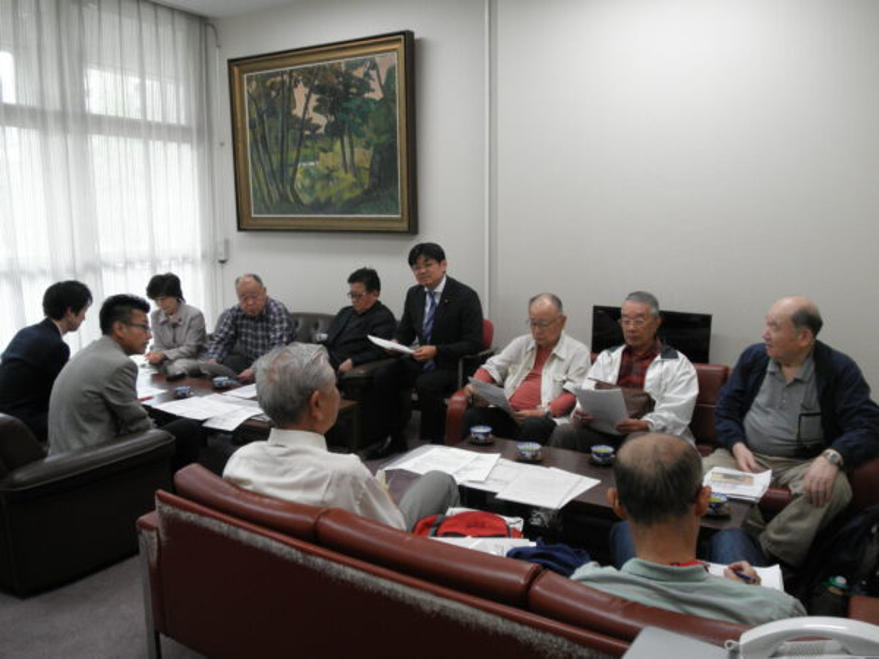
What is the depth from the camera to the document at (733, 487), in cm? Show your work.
Edges: (703, 481), (769, 486)
Actual size parallel to the image plane ≈ 23.0 cm
Size in the image = √((769 - 703)² + (486 - 481)²) = 66 px
Focal length ≈ 710 px
Distance = focal length · actual size / size in the image = 710 · 23.0 / 66 = 247.4 cm
